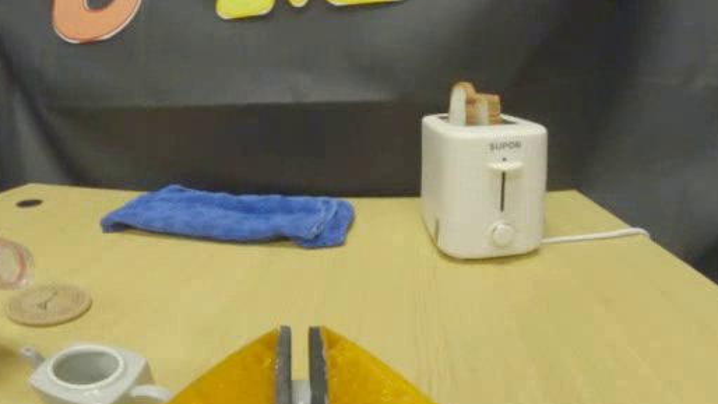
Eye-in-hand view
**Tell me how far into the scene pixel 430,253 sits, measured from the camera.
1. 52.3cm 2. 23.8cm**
1

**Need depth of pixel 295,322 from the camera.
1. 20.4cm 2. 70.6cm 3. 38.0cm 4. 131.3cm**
3

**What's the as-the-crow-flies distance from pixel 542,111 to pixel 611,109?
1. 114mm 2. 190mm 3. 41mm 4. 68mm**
1

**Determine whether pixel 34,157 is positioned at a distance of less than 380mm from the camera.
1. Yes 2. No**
2

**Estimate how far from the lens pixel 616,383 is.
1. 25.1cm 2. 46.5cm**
1

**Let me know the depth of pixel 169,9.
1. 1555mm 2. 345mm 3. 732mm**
3

